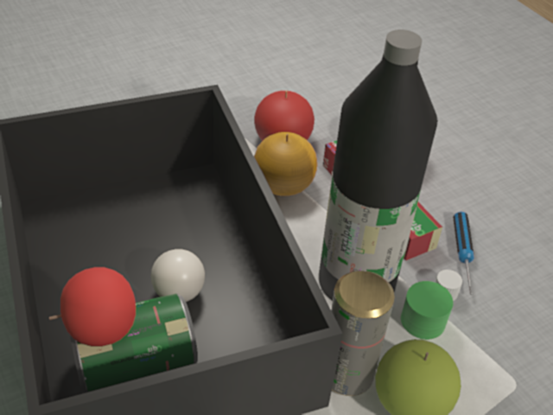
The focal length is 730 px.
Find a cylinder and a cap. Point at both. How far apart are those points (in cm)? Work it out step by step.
Cylinder: at (426, 309), depth ≈ 75.4 cm
Cap: at (450, 282), depth ≈ 80.2 cm
Offset in the image plane ≈ 4.3 cm
Depth offset = 80.2 - 75.4 = 4.8 cm
Straight-line distance = √(offset in the image plane² + depth offset²) = √(4.3² + 4.8²) = 6.4 cm
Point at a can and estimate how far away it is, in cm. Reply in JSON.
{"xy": [360, 328], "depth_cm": 64.0}
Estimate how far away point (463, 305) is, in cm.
81.0
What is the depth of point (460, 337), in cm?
77.8
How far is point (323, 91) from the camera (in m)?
1.09
